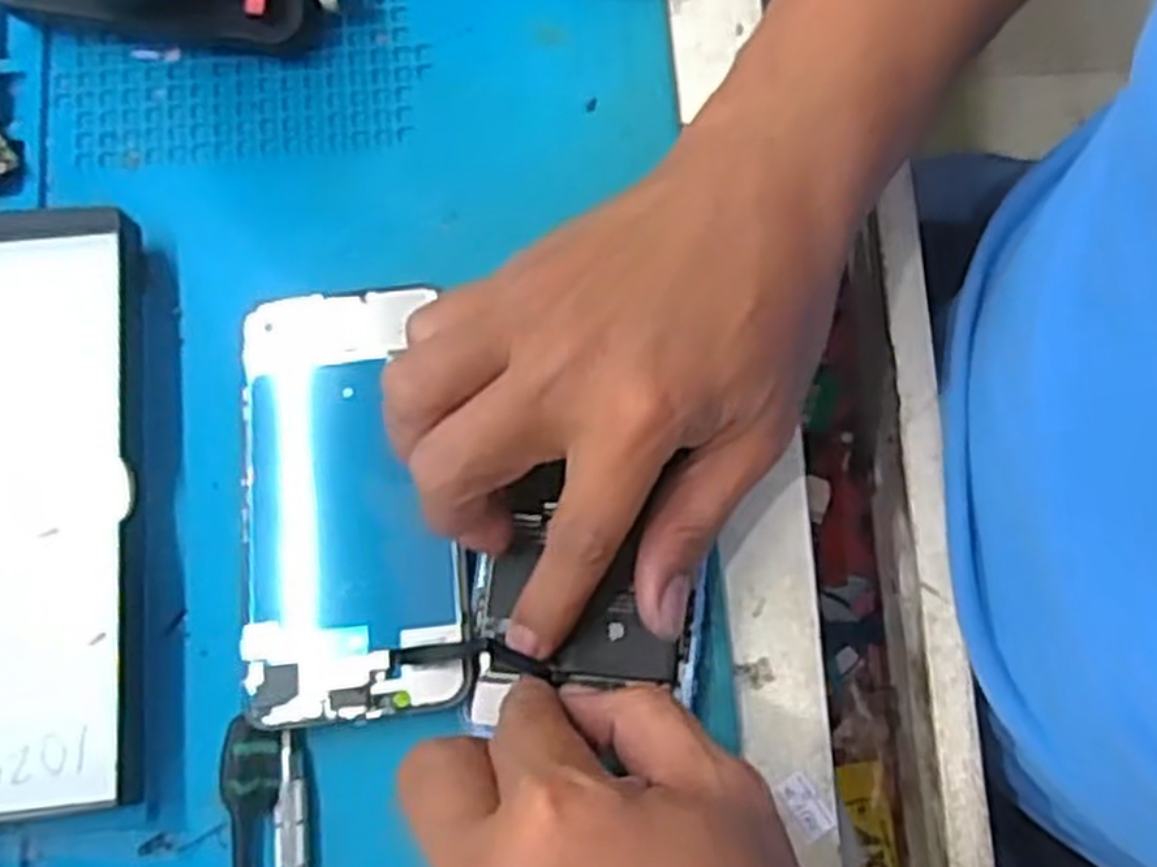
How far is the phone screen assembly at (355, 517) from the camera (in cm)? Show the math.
Edges: (327, 295), (364, 723)
Actual size ≈ 14.2 cm
Apparent size = √((364 − 327)² + (723 − 295)²) = 430 px
Focal length ≈ 1040 px
Distance from the camera = focal length × actual size / apparent size = 1040 × 14.2 / 430 = 34.3 cm
